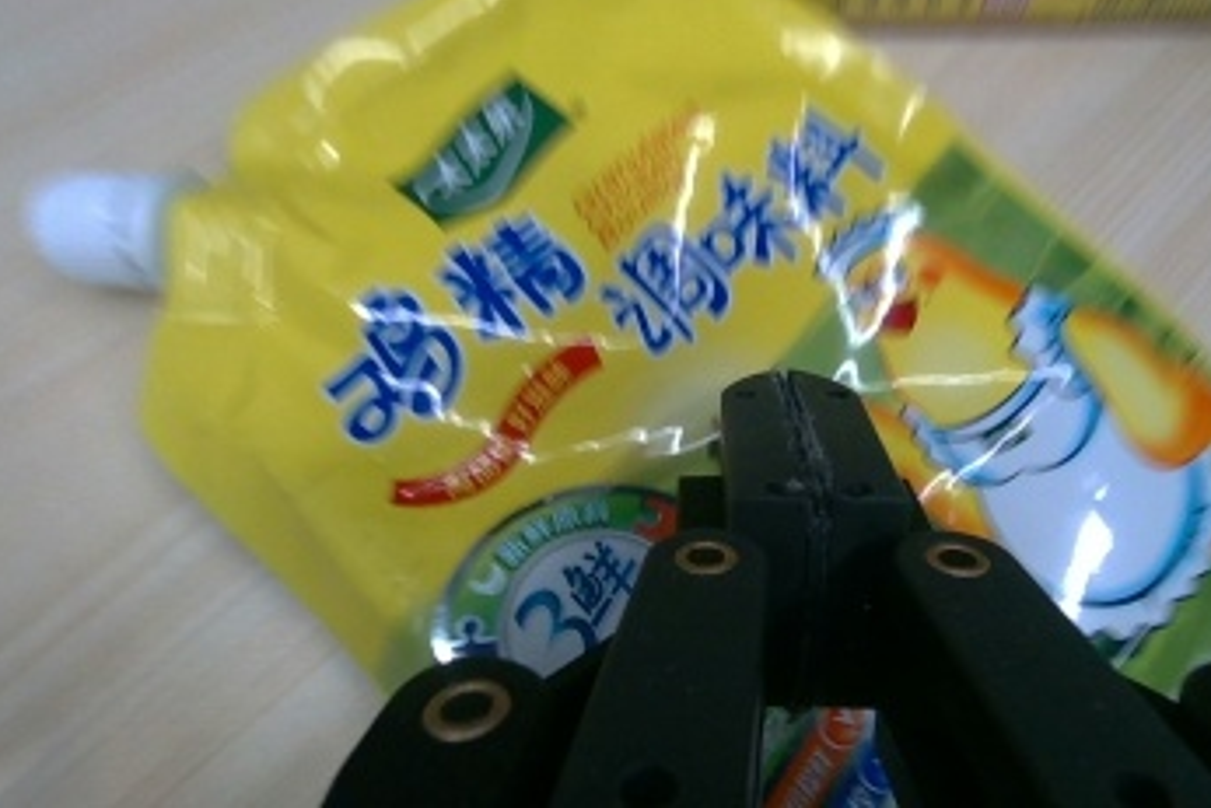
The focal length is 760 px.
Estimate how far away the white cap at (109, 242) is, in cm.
13.9
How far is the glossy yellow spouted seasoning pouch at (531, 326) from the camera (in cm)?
11.9
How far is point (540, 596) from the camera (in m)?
0.097
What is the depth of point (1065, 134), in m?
0.171
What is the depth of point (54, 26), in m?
0.175
